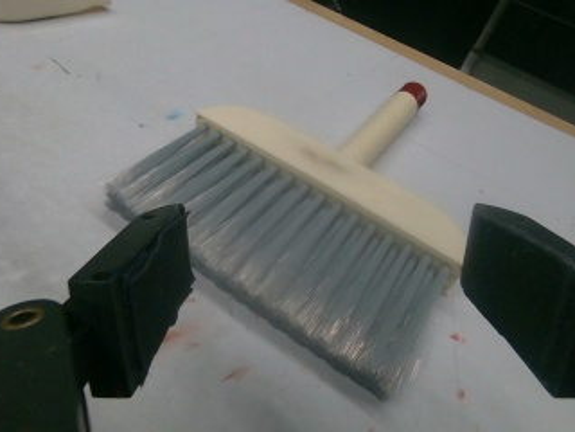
Operator: The red-tipped handle @ (389, 116) vs the brush @ (311, 207): is the first one nearer the camera?
Robot: no
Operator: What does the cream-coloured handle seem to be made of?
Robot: It seems to be made of smooth plastic.
Operator: what's the gap in depth from the point at (155, 279) to the point at (200, 119)
Answer in inches. Reply in plain English.
Robot: By about 5.3 in.
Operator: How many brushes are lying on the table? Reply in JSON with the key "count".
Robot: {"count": 1}
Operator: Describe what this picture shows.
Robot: A wide brush with grey bristles and a cream, red-tipped handle lies on a pale, paint-marked surface between the dark fingers of a gripper.
